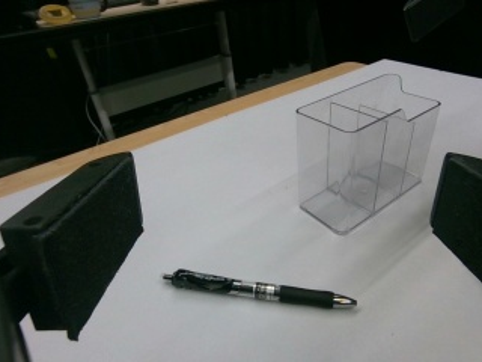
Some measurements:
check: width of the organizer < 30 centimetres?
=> yes
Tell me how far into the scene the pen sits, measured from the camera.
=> It's about 25.4 centimetres away.
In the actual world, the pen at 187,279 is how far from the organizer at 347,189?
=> Around 14.4 centimetres, point to point.
